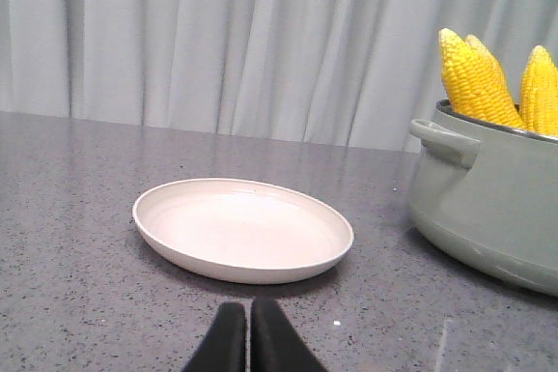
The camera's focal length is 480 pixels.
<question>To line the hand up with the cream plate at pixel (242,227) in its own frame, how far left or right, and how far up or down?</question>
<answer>right by 0.001 m / down by 0.112 m</answer>
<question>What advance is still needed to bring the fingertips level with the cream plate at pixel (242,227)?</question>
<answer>~0.323 m</answer>
